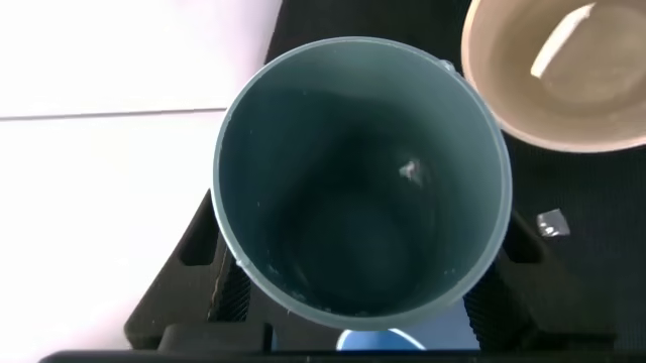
**Say the depth of the point at (203, 99). (in mm) Tell me briefly.**
Somewhere near 363 millimeters.

**How far away from the viewer does the point at (556, 239) sit (mm)? Tell me briefly.**
Approximately 199 millimeters.

**Along the viewing direction, how far away is the point at (116, 291) (mm)? Tell me briefly.**
The depth is 451 millimeters.

**The point at (136, 217) or the point at (561, 186): which one is nearer the camera? Tell me briefly.**
The point at (561, 186) is nearer the lens.

**The point at (534, 194) or the point at (190, 160), farther from camera? Tell me briefly.**
The point at (190, 160) is more distant.

